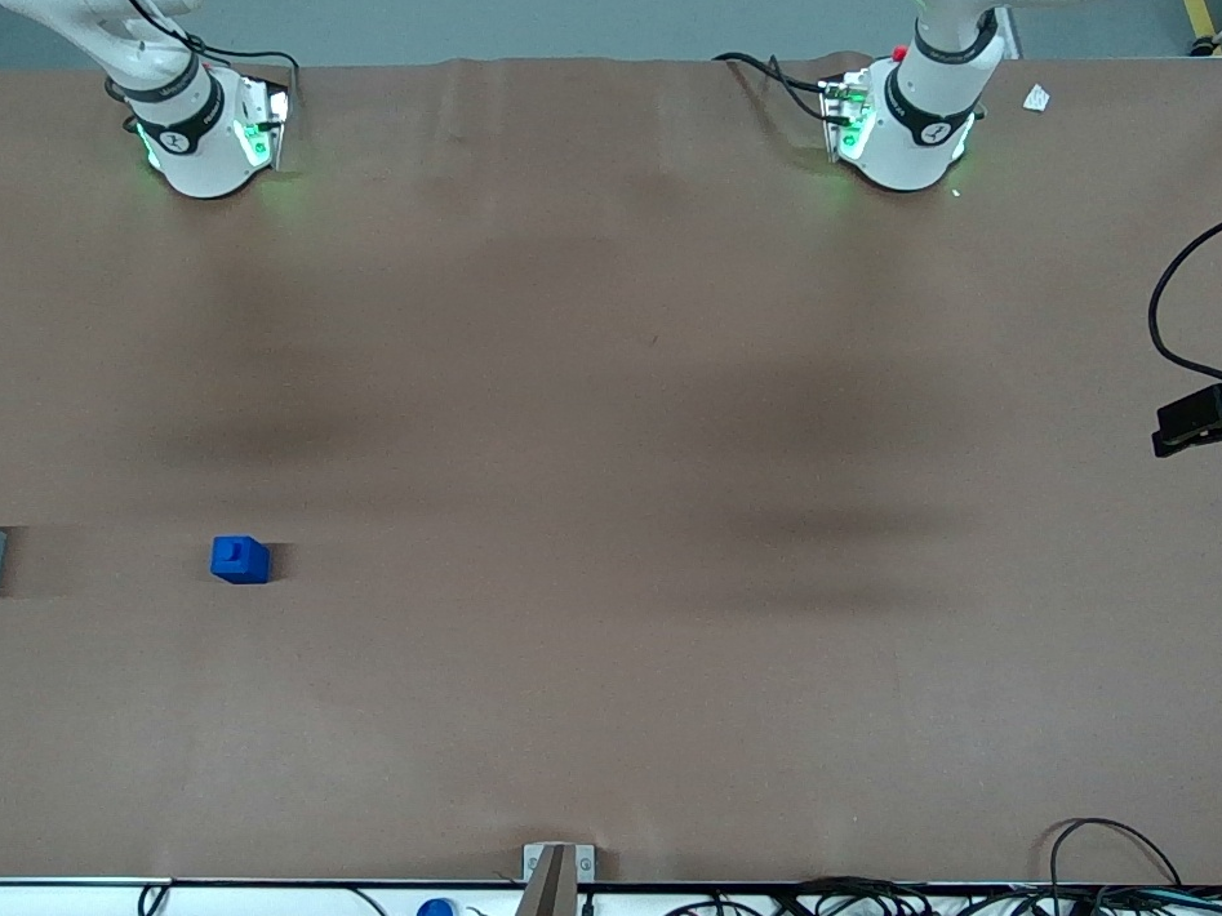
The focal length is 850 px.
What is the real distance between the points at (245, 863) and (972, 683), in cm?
87.9
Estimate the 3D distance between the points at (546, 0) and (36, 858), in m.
2.419
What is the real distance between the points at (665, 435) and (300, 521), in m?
0.498
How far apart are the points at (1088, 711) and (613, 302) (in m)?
0.785
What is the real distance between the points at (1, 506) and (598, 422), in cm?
79.8
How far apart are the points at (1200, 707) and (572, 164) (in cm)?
108.3
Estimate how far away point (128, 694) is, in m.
1.040
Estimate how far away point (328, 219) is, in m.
1.281
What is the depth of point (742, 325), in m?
1.203
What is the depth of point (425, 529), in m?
1.108
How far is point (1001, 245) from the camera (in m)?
1.239
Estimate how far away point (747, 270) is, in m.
1.233
